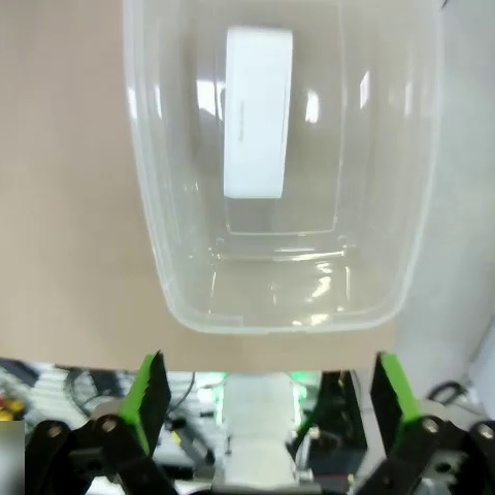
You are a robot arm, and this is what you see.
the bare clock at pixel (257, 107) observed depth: 26.1 centimetres
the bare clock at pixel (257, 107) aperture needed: 4.7 centimetres
